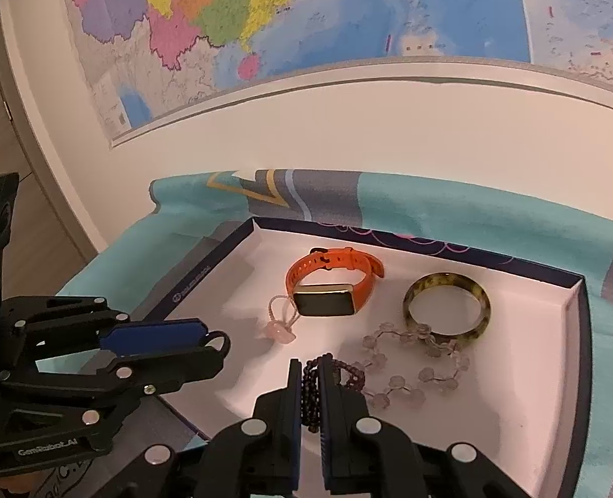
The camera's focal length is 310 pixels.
**Compare the depth of the point at [504, 231] and the point at [207, 414]. Which is farther?**
the point at [504, 231]

**From where this photo was taken, how far away is the point at [241, 186], in mm?**
393 mm

**Depth comparison between the point at [523, 197] and the point at [457, 323]: which is farther?**
the point at [523, 197]

